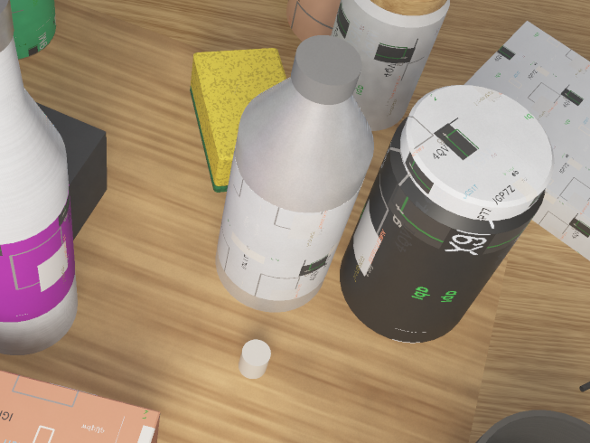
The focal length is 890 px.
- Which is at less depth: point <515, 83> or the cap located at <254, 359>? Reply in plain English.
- Pretty sure it's the cap located at <254, 359>.
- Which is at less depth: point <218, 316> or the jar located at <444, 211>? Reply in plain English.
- Pretty sure it's the jar located at <444, 211>.
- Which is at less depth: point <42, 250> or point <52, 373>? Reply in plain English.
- Pretty sure it's point <42, 250>.
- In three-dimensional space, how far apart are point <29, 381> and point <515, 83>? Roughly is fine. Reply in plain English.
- It comes to 15 inches.
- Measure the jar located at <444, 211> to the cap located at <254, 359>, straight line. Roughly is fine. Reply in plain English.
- Around 5 inches.
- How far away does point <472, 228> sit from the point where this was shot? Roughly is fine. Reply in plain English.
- The camera is 16 inches from point <472, 228>.
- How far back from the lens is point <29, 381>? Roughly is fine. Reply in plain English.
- 16 inches or so.
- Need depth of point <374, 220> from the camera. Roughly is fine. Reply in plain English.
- About 18 inches from the camera.
